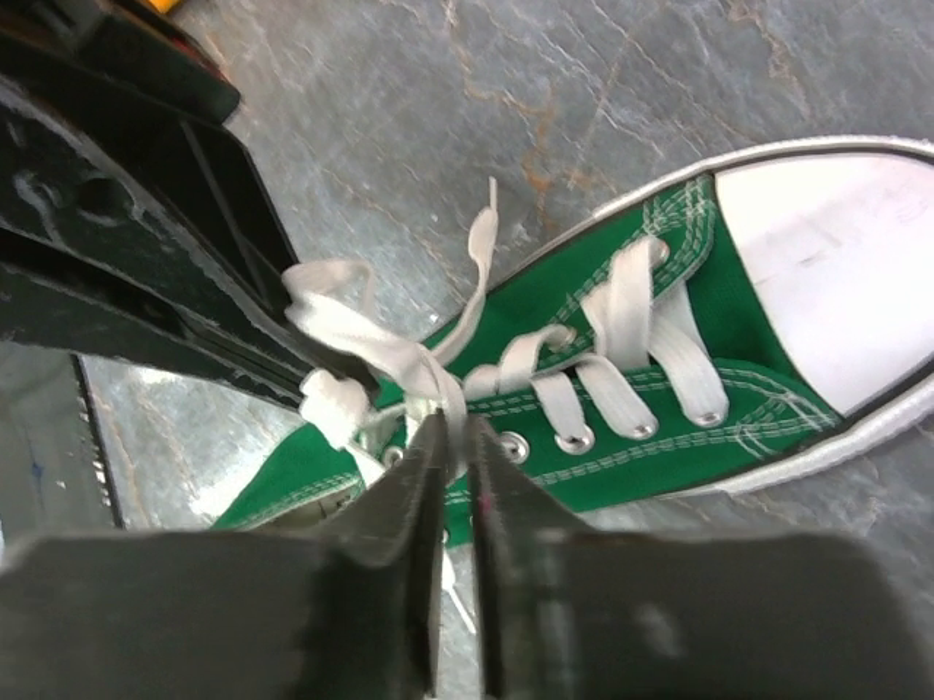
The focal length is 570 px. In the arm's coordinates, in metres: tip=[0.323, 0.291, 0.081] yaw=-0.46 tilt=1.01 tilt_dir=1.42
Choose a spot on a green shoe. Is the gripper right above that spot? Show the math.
Green shoe: at (724, 334)
Going straight down, the gripper lands at: (540, 419)
Offset right in the image ≈ 0.064 m
Offset up in the image ≈ 0.024 m
Image right, in the arm's axes = (cos(yaw), sin(yaw)) = (cos(-0.46), sin(-0.46)) = (0.896, -0.444)
Image up, in the arm's axes = (-sin(yaw), cos(yaw)) = (0.444, 0.896)
Move = offset right × image right + offset up × image up = 0.064 × (0.896, -0.444) + 0.024 × (0.444, 0.896) = (0.068, -0.007) m
New position = tip + move = (0.323, 0.291) + (0.068, -0.007) = (0.391, 0.284) m
Distance to move = √(0.068² + (-0.007)²) = 0.068 m
Lined up (within 0.02 m)? 0.068 ≥ 0.02, so no
